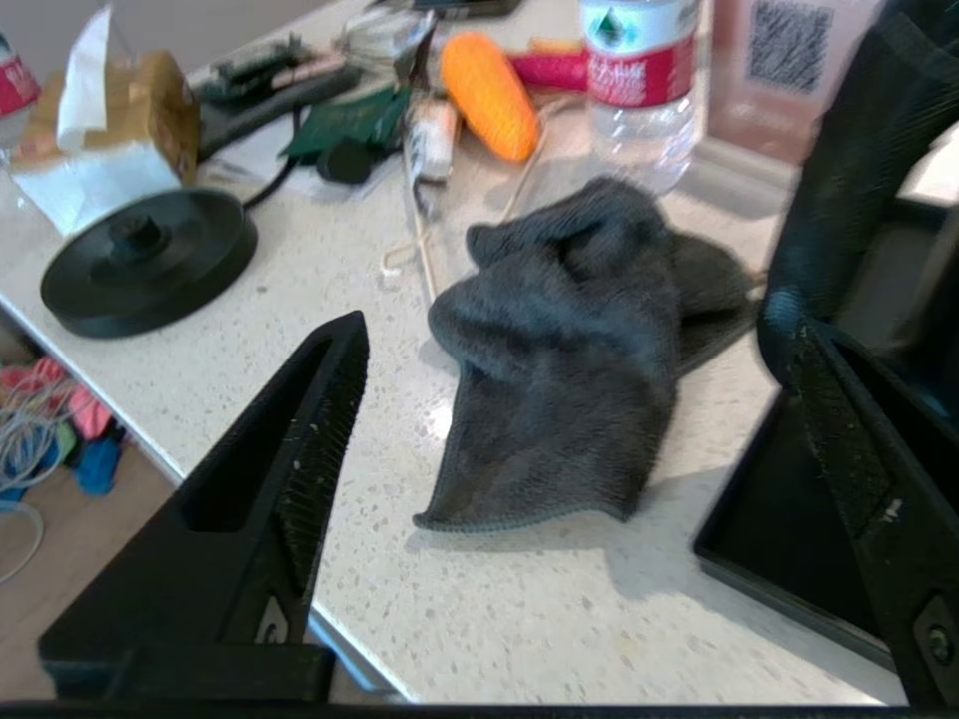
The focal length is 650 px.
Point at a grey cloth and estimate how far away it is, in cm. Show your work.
Location: (576, 359)
Edges: (462, 531), (649, 194)
Size in the image = sqrt((649 - 462)^2 + (531 - 194)^2) = 385 px
True size ≈ 17.7 cm
Distance = focal length * true size / size in the image = 650 * 17.7 / 385 = 29.9 cm
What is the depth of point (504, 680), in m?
0.232
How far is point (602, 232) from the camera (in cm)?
29.8
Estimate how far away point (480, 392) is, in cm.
31.2
